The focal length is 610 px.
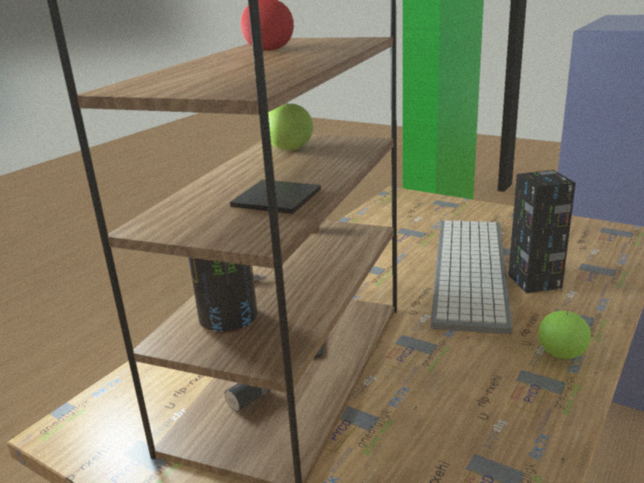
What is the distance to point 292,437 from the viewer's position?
672 millimetres

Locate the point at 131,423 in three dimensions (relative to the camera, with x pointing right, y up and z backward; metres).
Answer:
(-0.263, -0.251, -0.847)

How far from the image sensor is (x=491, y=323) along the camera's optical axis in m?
0.998

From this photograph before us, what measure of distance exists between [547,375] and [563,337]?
60 mm

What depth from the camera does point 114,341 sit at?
2.729m

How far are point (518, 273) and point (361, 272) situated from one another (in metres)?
0.399

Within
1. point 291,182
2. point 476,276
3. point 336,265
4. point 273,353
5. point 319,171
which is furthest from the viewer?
point 476,276

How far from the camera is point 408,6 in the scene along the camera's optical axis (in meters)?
2.485

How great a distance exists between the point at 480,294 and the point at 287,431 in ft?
1.498

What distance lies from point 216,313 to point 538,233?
0.606 meters

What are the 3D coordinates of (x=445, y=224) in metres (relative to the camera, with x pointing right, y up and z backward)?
(0.274, 0.037, -1.360)

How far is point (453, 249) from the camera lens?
124.7cm

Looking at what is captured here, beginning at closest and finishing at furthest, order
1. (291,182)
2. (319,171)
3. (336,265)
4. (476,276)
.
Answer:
(291,182)
(319,171)
(336,265)
(476,276)

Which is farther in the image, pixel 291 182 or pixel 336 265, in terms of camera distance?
pixel 336 265

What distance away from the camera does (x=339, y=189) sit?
0.748 metres

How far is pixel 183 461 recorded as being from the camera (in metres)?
0.767

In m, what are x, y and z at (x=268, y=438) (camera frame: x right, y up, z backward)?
(-0.069, -0.253, -0.788)

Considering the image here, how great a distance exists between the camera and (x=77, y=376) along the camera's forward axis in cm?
250.9

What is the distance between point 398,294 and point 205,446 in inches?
18.93

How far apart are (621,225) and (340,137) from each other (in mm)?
746

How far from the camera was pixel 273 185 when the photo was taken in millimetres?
551

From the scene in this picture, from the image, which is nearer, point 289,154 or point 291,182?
point 291,182

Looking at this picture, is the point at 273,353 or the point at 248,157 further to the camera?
the point at 248,157
